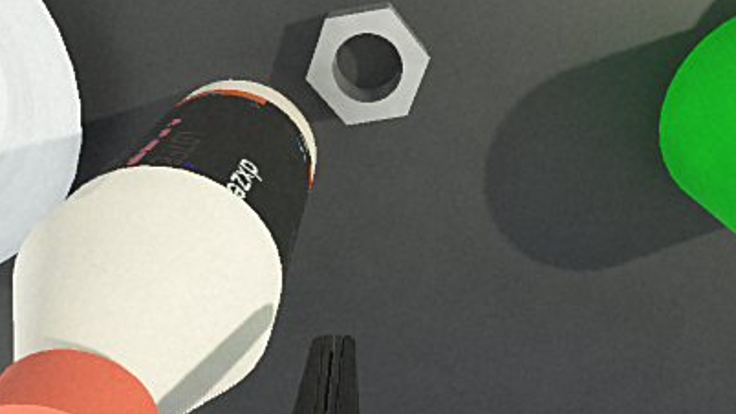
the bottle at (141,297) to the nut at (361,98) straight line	11.9 centimeters
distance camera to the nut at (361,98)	21.4 centimeters
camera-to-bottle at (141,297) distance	11.8 centimeters
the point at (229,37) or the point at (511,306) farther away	The point at (511,306)
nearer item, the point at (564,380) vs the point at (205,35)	The point at (205,35)
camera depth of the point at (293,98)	22.9 centimeters
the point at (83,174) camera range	24.5 centimeters
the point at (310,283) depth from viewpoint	26.6 centimeters
